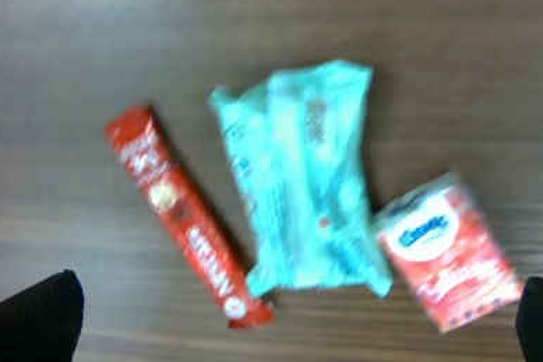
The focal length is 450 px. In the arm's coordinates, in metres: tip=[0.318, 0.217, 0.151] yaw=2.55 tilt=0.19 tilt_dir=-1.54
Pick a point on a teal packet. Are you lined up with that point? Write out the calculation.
Teal packet: pixel (293, 120)
Spot straight below the gripper: (332, 130)
Offset right in the image ≈ -0.019 m
Offset up in the image ≈ 0.004 m
Image right, in the arm's axes = (cos(yaw), sin(yaw)) = (cos(2.55), sin(2.55)) = (-0.830, 0.558)
Image up, in the arm's axes = (-sin(yaw), cos(yaw)) = (-0.558, -0.830)
Move = offset right × image right + offset up × image up = -0.019 × (-0.830, 0.558) + 0.004 × (-0.558, -0.830) = (0.014, -0.014) m
New position = tip + move = (0.318, 0.217) + (0.014, -0.014) = (0.332, 0.203) m
Length of the move = √(0.014² + (-0.014)²) = 0.01980 m
Lined up (within 0.02 m)? 0.01980 < 0.02, so yes
